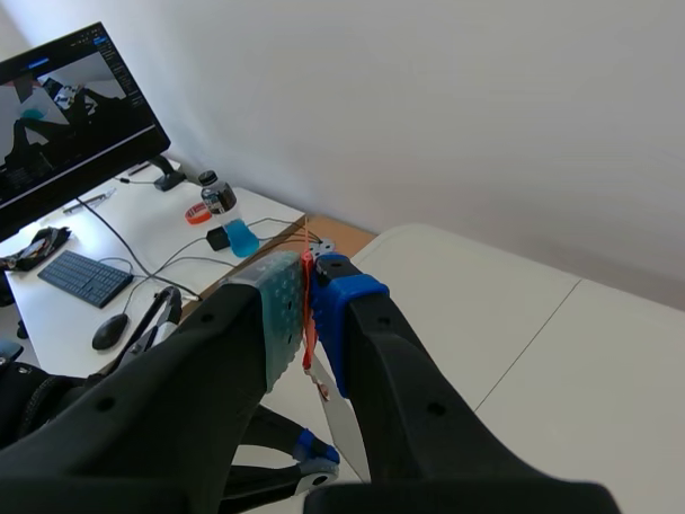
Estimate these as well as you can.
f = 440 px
The distance between the lens and the point at (676, 421) is 356 millimeters.
The point at (98, 269) is more remote from the camera than the point at (418, 218) by 362 millimeters.
Looking through the camera, the point at (421, 47) is about 624 millimeters away.
